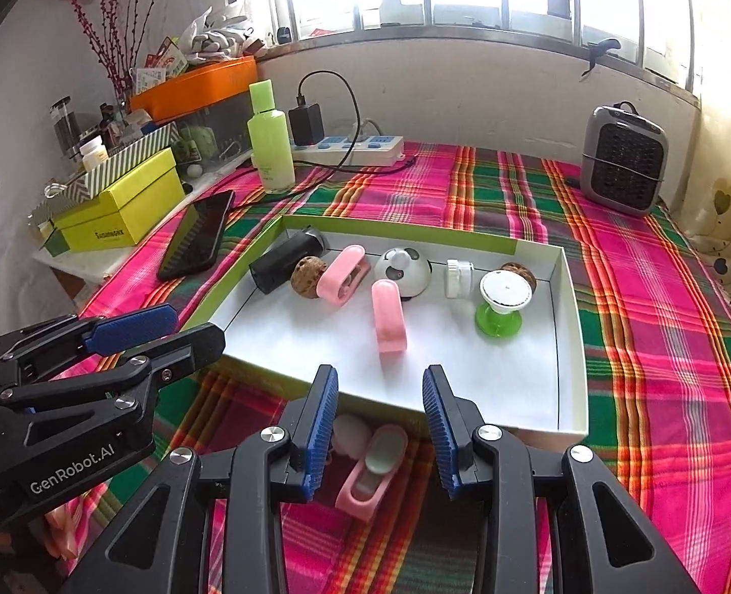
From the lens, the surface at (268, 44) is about 0.477 metres away.
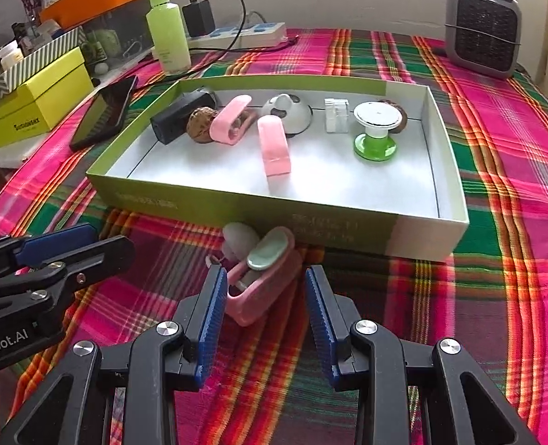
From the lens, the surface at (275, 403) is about 0.110 metres away.
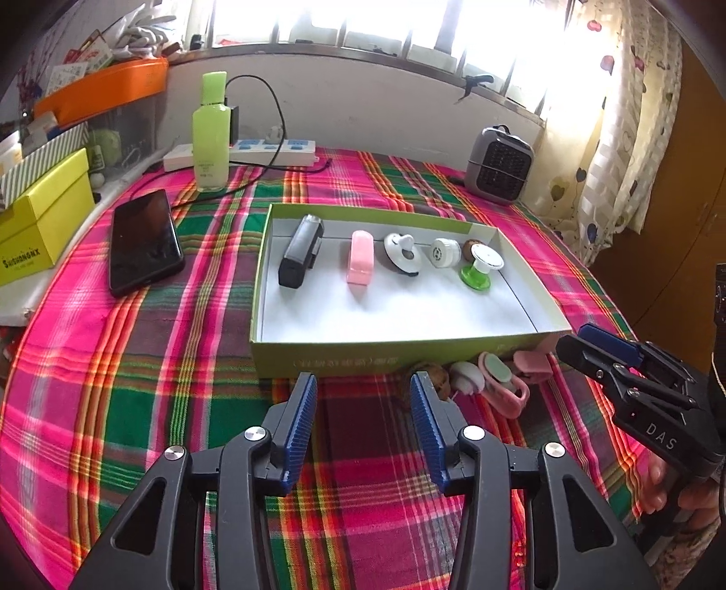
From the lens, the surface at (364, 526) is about 0.108 metres away.
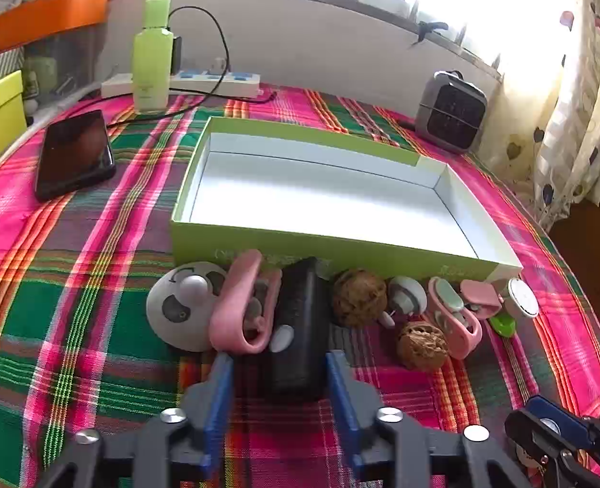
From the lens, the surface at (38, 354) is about 0.094 metres away.
